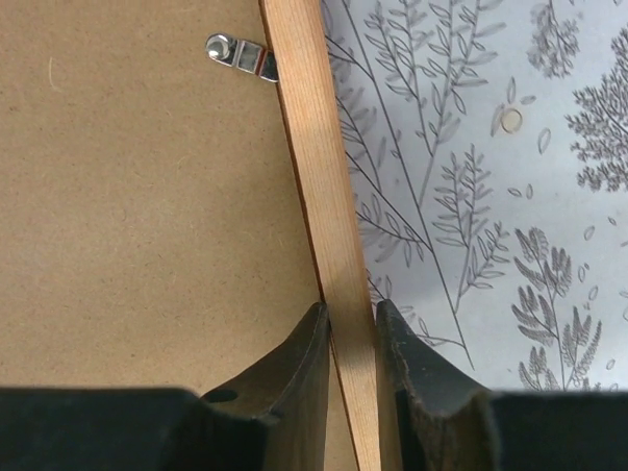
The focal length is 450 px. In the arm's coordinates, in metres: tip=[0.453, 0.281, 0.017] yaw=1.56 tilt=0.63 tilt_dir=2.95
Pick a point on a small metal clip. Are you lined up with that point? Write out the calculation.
Small metal clip: pixel (241, 54)
Where the gripper would land, going straight down: (351, 310)
Offset right in the image ~ -0.031 m
Offset up in the image ~ 0.079 m
Image right, in the arm's axes = (cos(yaw), sin(yaw)) = (cos(1.56), sin(1.56)) = (0.011, 1.000)
Image up, in the arm's axes = (-sin(yaw), cos(yaw)) = (-1.000, 0.011)
Move = offset right * image right + offset up * image up = -0.031 * (0.011, 1.000) + 0.079 * (-1.000, 0.011) = (-0.079, -0.030) m
New position = tip + move = (0.453, 0.281) + (-0.079, -0.030) = (0.374, 0.251) m
Length of the move = sqrt((-0.079)**2 + (-0.030)**2) = 0.085 m
Lined up (within 0.02 m)? 0.085 >= 0.02, so no
